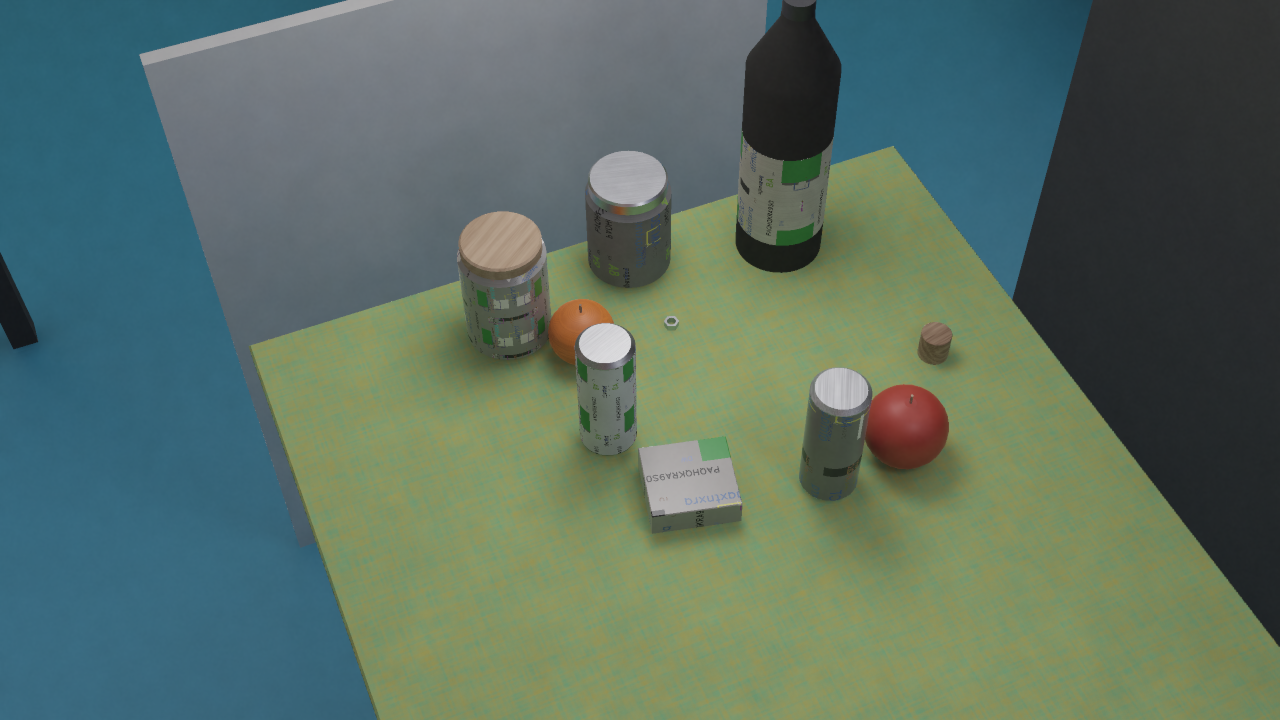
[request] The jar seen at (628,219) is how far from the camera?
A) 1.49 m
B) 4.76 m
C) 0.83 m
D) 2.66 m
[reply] A
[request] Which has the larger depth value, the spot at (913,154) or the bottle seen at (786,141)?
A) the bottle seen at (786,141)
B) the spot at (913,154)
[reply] B
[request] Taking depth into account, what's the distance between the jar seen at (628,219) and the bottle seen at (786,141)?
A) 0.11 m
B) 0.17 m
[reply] B
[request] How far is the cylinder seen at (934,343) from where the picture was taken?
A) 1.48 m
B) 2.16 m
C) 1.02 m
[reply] A
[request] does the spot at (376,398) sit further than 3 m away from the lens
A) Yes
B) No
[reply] B
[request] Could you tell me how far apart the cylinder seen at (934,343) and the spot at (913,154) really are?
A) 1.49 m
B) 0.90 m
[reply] A
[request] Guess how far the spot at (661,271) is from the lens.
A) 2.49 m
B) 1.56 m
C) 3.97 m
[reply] B
